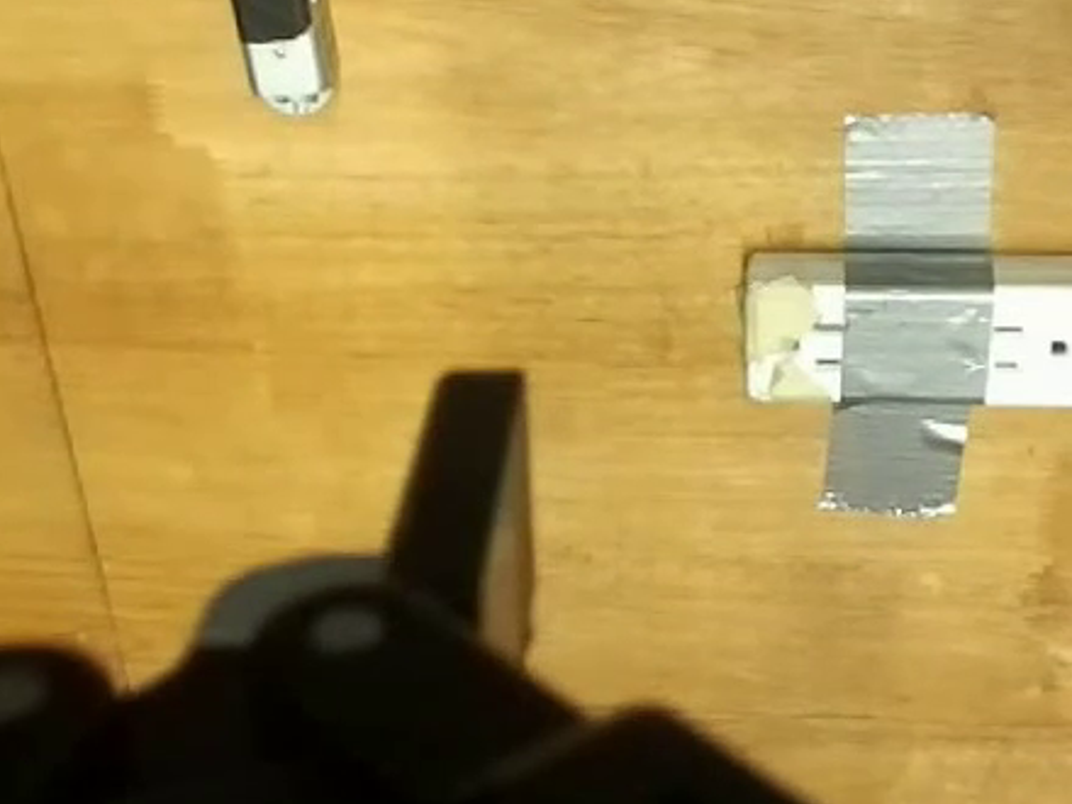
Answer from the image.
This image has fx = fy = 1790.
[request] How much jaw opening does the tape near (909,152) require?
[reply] ~46 mm.
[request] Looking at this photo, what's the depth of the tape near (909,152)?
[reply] ~574 mm.
